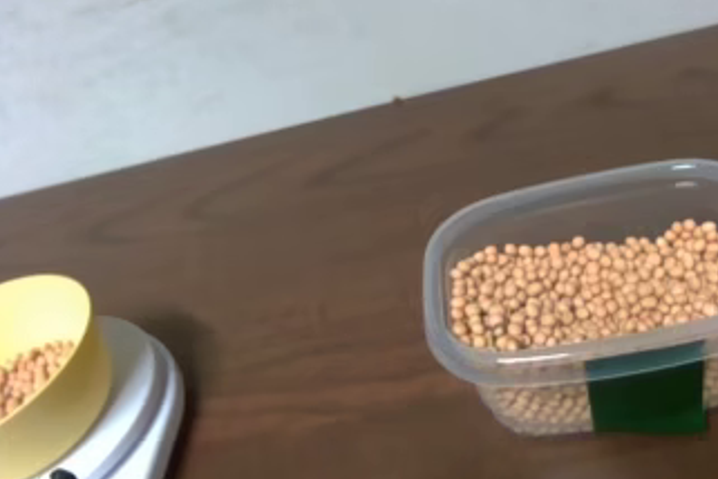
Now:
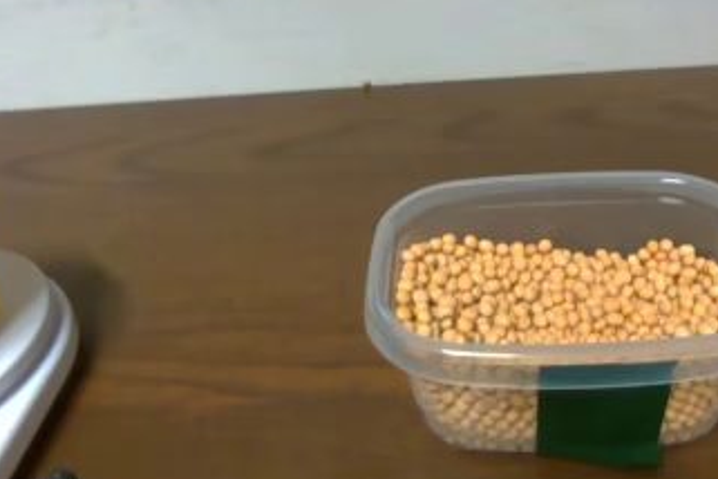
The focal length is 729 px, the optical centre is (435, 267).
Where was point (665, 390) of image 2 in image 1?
[699, 365]
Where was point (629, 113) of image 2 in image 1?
[646, 86]
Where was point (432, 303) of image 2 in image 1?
[484, 314]
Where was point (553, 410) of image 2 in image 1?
[603, 395]
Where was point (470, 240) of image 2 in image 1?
[510, 248]
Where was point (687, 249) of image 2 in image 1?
[709, 226]
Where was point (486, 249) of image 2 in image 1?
[525, 254]
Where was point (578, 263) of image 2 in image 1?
[610, 253]
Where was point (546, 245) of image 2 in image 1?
[579, 241]
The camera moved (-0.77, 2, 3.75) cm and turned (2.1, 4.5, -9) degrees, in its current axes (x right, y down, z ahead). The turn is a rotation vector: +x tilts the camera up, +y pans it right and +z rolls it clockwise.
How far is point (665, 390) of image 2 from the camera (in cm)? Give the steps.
In image 1: (699, 365)
Lens distortion: small
Corrected for the turn = (699, 365) rotated by (-2.1, -4.5, 9) degrees = (617, 425)
Shift in x = 617 - 665 = -48 px
Pixels from centre = 617 - 435 = 182 px
Depth = (focal length × move right - pixels from centre × move ahead) / shift = (729 × (-0.77) - 182 × 3.75) / (-48) = (-561.33 - 682.5) / (-48) = -1243.83 / (-48) = 25.9 cm
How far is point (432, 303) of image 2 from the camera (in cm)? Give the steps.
In image 1: (484, 314)
Lens distortion: small
Corrected for the turn = (484, 314) rotated by (-2.1, -4.5, 9) degrees = (417, 343)
Shift in y = 343 - 303 = 40 px
Pixels from centre = 343 - 267 = 76 px
Depth = (focal length × move down - pixels from centre × move ahead) / shift = (729 × 2 - 76 × 3.75) / 40 = (1458 - 285) / 40 = 1173 / 40 = 29.3 cm
